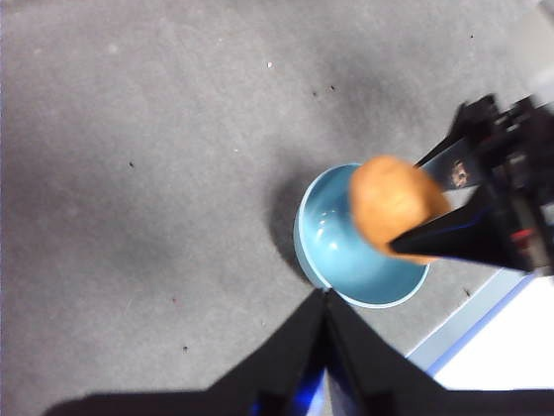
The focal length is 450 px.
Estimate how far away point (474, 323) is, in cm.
45.0
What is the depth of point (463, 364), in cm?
41.8
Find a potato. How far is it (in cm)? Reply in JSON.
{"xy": [395, 205], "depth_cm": 28.3}
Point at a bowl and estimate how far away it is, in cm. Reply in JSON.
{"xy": [341, 253], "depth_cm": 39.9}
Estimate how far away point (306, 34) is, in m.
0.472
